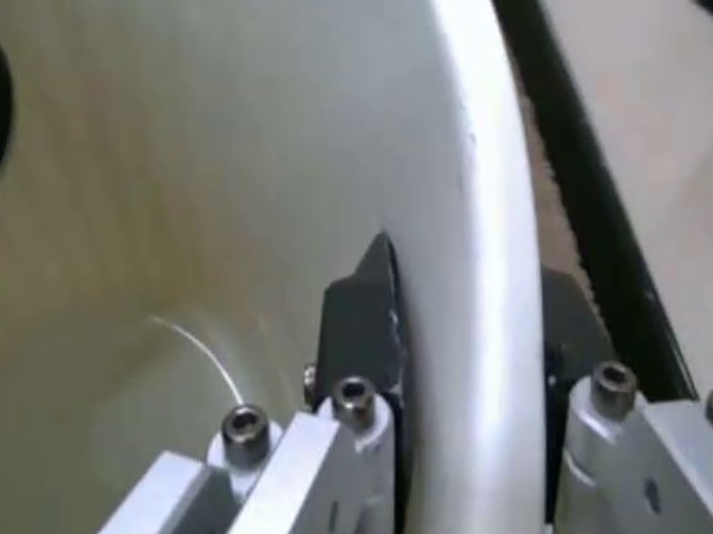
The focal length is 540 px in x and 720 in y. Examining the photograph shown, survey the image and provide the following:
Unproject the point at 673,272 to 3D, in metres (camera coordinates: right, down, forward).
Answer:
(0.179, 0.002, 0.298)

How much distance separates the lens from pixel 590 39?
348 mm

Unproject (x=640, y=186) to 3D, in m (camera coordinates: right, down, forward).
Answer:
(0.170, -0.036, 0.316)

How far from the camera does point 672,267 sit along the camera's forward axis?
0.299m

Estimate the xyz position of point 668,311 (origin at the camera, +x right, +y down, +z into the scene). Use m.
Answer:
(0.179, 0.019, 0.302)

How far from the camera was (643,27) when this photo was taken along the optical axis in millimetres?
303

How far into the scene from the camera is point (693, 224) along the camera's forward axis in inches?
11.07

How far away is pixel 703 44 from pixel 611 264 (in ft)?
0.384

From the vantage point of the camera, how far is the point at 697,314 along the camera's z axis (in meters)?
0.283

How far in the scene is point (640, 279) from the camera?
0.323 metres

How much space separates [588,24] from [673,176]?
0.335 ft

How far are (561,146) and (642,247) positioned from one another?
0.304 ft

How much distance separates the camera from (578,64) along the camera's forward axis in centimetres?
36.1

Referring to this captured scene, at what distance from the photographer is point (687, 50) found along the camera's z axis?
276 millimetres

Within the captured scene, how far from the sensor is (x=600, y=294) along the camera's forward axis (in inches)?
14.23
